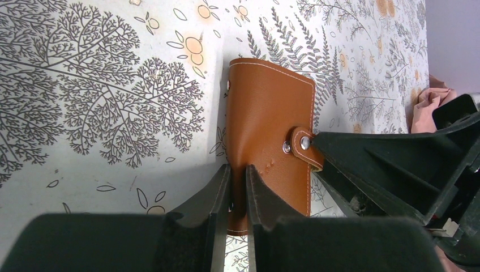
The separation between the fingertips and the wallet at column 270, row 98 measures 5.0 cm.
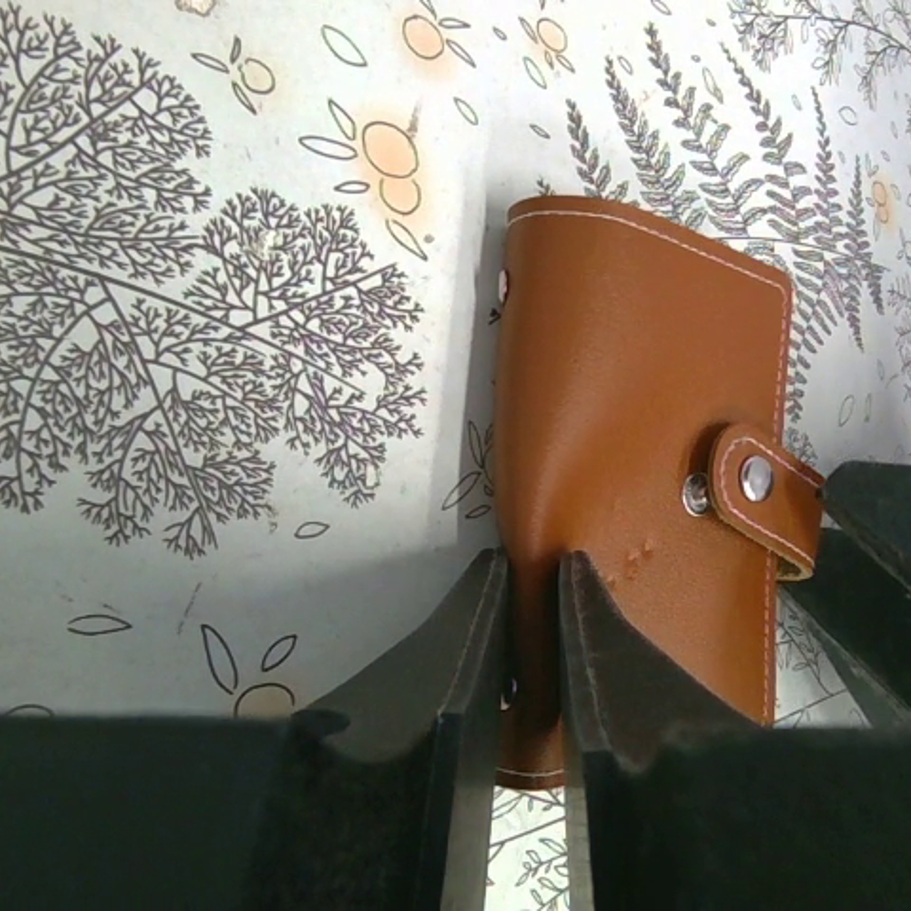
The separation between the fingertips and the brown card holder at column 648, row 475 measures 3.0 cm.
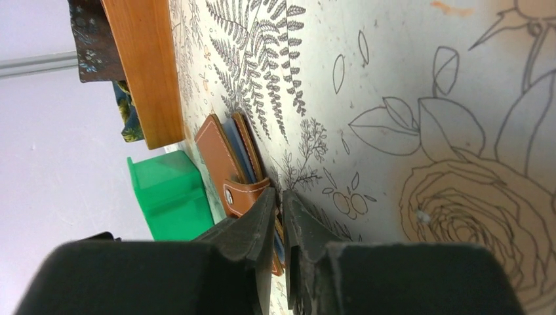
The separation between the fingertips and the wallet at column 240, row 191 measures 2.6 cm.
